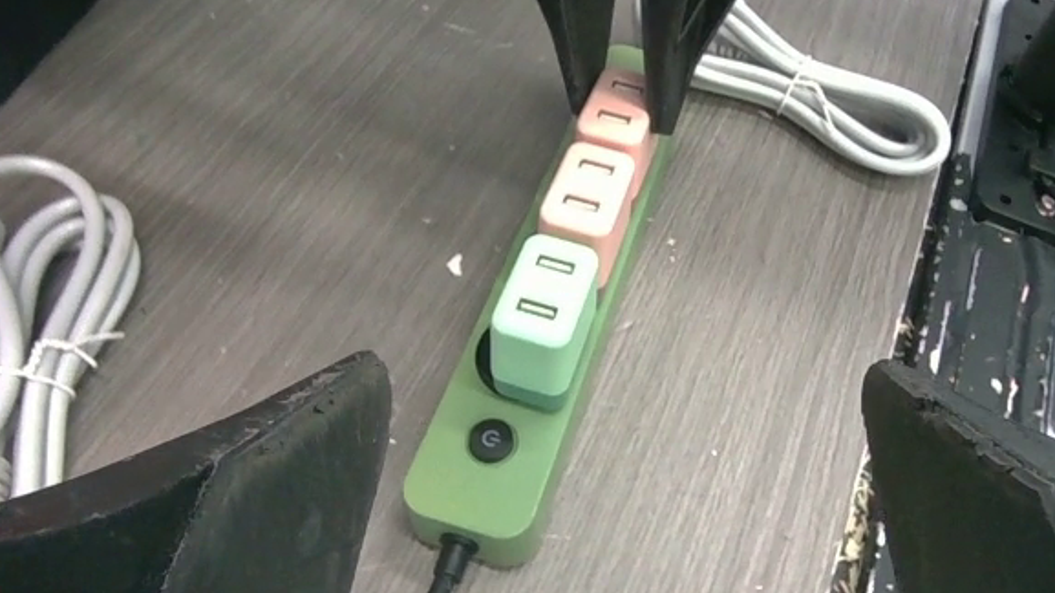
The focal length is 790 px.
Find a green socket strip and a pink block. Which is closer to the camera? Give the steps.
Green socket strip: at (474, 498), depth: about 25.6 cm
Pink block: at (613, 118), depth: about 29.5 cm
Depths: 25.6 < 29.5
Answer: green socket strip
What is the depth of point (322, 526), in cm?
11.6
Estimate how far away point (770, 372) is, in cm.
33.7
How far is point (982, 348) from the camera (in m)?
0.36
